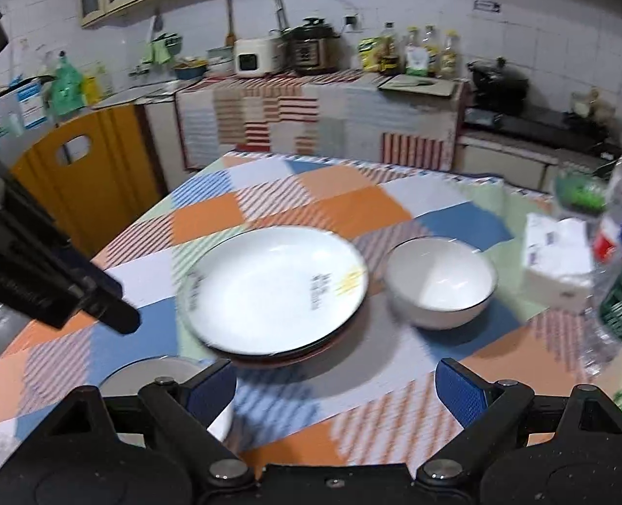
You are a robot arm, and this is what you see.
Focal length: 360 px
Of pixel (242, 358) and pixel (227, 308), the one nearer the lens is pixel (242, 358).
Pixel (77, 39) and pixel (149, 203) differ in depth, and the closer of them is pixel (149, 203).
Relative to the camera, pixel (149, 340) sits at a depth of 39.7 centimeters.
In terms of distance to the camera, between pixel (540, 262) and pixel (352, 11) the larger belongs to pixel (352, 11).
